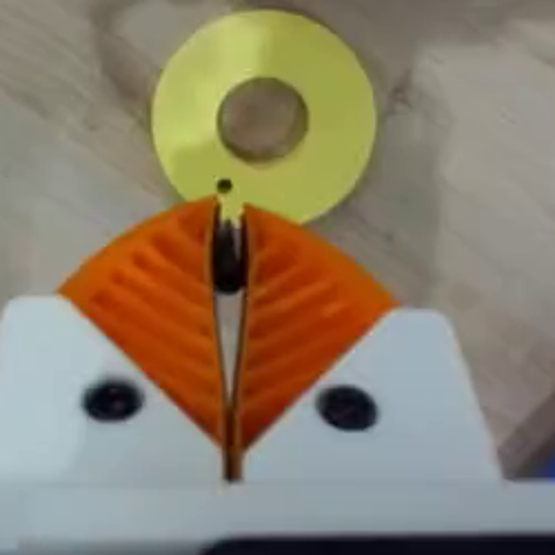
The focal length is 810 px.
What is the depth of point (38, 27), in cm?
32.3
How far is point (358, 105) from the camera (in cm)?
31.2
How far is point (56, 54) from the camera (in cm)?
32.5
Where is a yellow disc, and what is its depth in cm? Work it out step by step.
Position in the image: (267, 43)
Edges: (153, 98), (373, 127)
Apparent size = sqrt((373 - 153)**2 + (127 - 98)**2) = 222 px
True size ~ 8.6 cm
Distance = focal length * true size / apparent size = 810 * 8.6 / 222 = 31.4 cm
